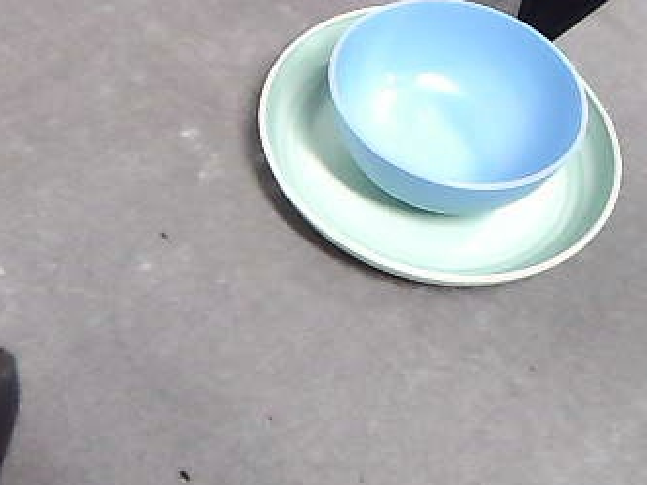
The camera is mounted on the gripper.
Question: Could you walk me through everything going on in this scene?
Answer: A blue bowl sits on a pale green plate, and both look empty. They rest on a plain grey surface with a few small dark specks on it. Dark shapes poke into view at the left edge and at the top right.

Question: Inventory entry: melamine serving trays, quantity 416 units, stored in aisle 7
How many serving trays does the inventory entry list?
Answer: 416 units

Question: Answer this for the image: the spot at 221,315 closer to the camera than the point at pixel 4,77? Return a boolean.
Answer: True

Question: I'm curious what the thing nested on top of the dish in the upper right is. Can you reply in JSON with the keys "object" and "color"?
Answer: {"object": "bowl", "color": "blue"}

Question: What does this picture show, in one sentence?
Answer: It shows an empty blue bowl resting on a light green plate on a grey surface.

Question: How far does the green plate at pixel 335,198 lie from the point of view of this shot (cm)? Number only.
Answer: 47

Question: What's the camera's distance to the blue bowl at pixel 456,100 (cm)? Number only.
Answer: 52

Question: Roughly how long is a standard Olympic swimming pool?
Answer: 50 metres

Question: what is distance of the spot at 552,351 to the camera
[cm] Number only.
Answer: 44

